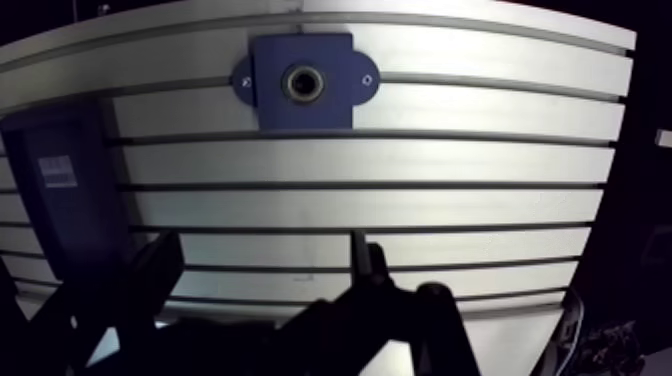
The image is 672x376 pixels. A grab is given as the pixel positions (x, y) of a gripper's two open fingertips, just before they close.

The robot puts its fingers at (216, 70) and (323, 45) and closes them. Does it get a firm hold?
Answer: No

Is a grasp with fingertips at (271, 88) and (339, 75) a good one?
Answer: No

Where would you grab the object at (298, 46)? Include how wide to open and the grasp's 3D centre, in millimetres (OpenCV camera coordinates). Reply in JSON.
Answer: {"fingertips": [[250, 79], [361, 78]], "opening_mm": 90, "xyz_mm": [-21, -96, 296]}

